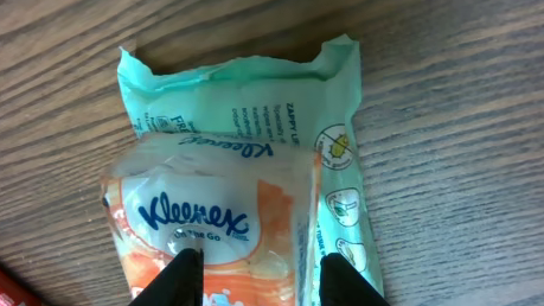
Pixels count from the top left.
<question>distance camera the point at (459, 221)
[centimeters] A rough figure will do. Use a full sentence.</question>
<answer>Relative to the camera, the point at (459, 221) sits at a depth of 14 centimeters.</answer>
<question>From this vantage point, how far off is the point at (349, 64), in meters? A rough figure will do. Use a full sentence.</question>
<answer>The distance between the lens and the point at (349, 64) is 0.10 meters.</answer>
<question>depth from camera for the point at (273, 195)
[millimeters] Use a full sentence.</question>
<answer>Relative to the camera, the point at (273, 195) sits at a depth of 91 millimeters.</answer>
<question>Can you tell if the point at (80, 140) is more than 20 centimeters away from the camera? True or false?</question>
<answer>False.</answer>
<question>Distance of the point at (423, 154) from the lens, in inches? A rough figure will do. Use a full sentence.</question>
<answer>The distance from the camera to the point at (423, 154) is 5 inches.</answer>
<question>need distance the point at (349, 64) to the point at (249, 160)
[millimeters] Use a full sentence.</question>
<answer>Measured point to point, the point at (349, 64) and the point at (249, 160) are 36 millimeters apart.</answer>
